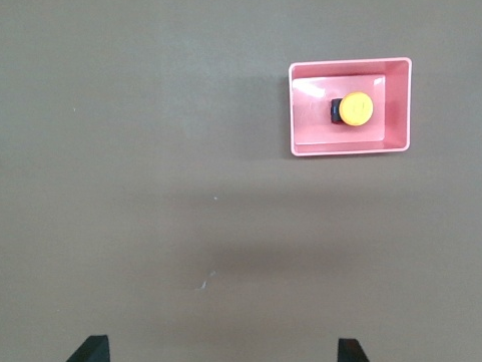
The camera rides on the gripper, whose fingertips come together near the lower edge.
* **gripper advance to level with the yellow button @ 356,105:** 30.8 centimetres
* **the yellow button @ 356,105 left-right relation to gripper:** Right
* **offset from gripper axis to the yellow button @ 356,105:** 13.5 centimetres to the right, then 14.4 centimetres up
